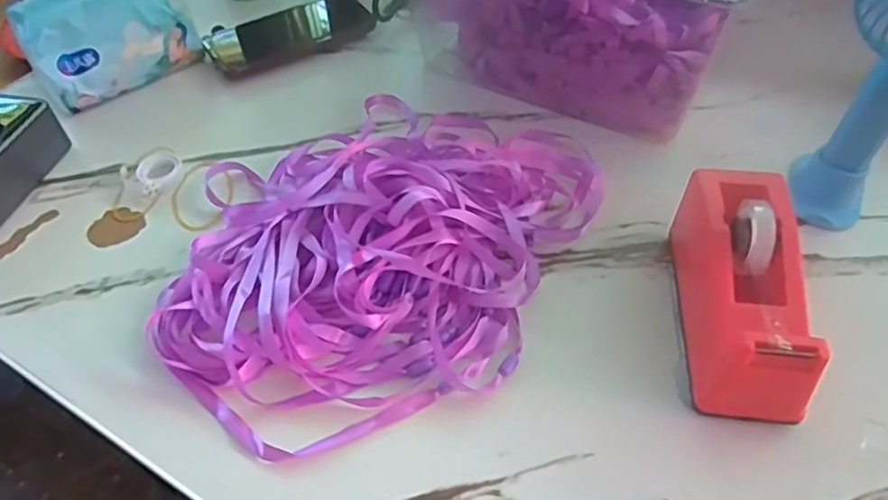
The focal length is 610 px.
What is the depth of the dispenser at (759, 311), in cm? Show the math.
Edge pixels: (731, 170), (767, 422)
Real size ≈ 15.9 cm
Apparent size = √((767 − 731)² + (422 − 170)²) = 255 px
Depth = focal length × real size / apparent size = 610 × 15.9 / 255 = 38.0 cm
